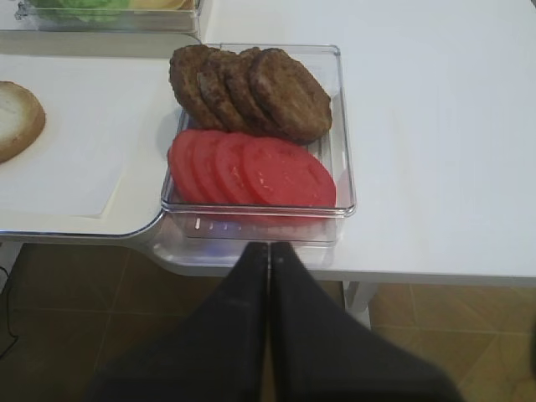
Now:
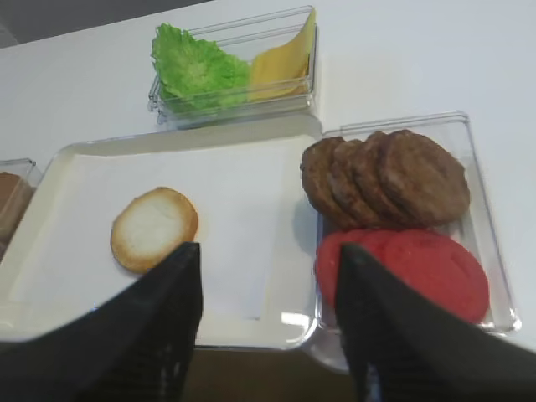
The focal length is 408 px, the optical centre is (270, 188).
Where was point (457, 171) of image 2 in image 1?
[324, 99]
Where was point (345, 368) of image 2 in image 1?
[187, 265]
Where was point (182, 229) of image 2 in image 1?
[22, 124]
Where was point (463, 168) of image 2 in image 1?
[329, 99]
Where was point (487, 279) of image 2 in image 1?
[336, 188]
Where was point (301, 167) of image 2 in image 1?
[171, 61]
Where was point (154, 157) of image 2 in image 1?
[6, 58]
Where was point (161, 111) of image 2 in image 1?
[21, 4]
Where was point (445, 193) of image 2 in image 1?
[309, 111]
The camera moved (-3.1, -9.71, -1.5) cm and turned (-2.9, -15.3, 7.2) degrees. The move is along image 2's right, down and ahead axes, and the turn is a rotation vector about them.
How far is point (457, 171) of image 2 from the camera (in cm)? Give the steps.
In image 1: (324, 99)
Lens distortion: small
Corrected for the turn = (324, 99) rotated by (2.9, 15.3, -7.2) degrees = (429, 56)
Shift in y = 56 - 171 = -115 px
Pixels from centre = 56 - 188 = -132 px
Depth = (focal length * move down - pixels from centre * move ahead) / shift = (408 * (-9.71) - (-132) * (-1.5)) / (-115) = (-3961.68 - 198) / (-115) = -4159.68 / (-115) = 36.2 cm
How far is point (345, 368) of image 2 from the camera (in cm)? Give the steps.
In image 1: (187, 265)
Lens distortion: small
Corrected for the turn = (187, 265) rotated by (2.9, 15.3, -7.2) degrees = (306, 246)
Shift in y = 246 - 368 = -122 px
Pixels from centre = 246 - 188 = 58 px
Depth = (focal length * move down - pixels from centre * move ahead) / shift = (408 * (-9.71) - 58 * (-1.5)) / (-122) = (-3961.68 - (-87)) / (-122) = -3874.68 / (-122) = 31.8 cm
